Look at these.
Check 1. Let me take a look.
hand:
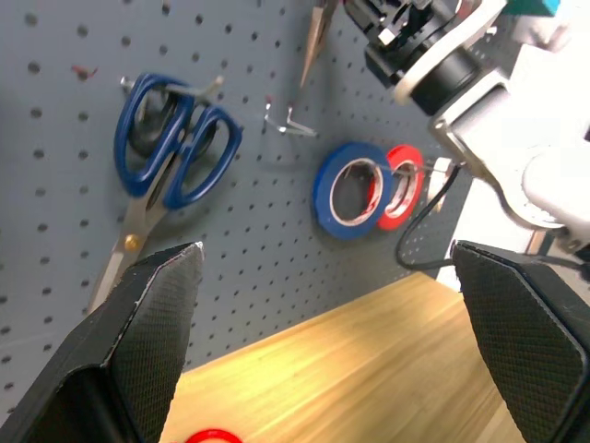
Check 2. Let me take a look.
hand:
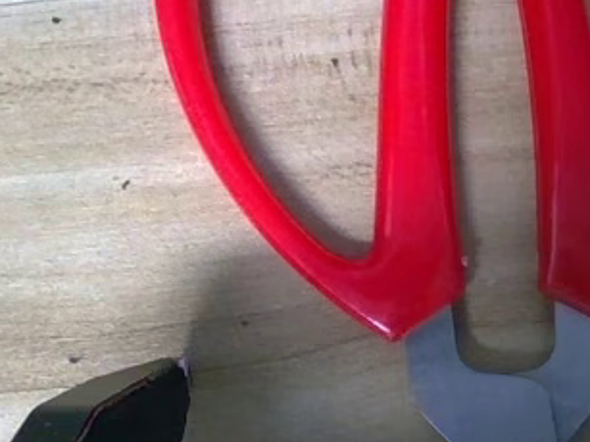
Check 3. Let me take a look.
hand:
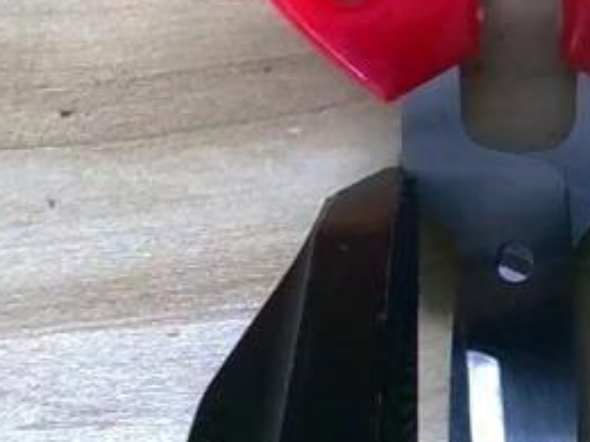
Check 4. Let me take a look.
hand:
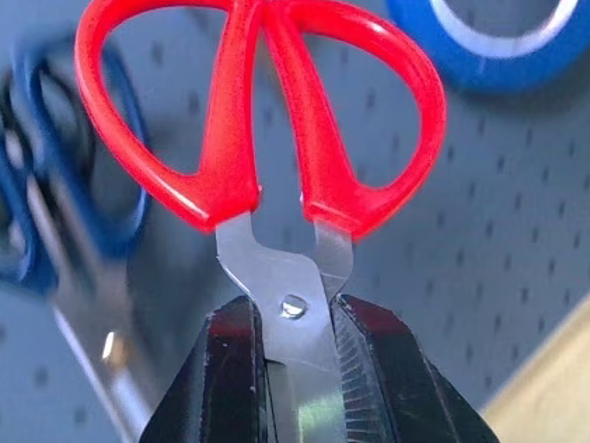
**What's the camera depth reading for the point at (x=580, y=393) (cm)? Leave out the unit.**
31.8

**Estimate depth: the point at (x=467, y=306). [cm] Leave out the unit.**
33.7

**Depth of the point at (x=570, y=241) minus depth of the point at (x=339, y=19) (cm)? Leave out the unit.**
22.2

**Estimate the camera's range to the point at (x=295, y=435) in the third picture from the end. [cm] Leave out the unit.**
10.6

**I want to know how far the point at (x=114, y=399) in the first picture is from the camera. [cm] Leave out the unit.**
6.0

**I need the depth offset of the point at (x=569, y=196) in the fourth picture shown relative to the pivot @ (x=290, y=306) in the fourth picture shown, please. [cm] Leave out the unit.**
26.3

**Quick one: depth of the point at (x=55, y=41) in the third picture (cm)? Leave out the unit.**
11.6

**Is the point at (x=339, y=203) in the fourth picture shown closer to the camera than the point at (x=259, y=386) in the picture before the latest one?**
no

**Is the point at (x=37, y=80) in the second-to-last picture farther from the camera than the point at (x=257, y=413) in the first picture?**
no

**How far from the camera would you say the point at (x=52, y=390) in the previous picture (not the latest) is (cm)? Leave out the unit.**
11.8

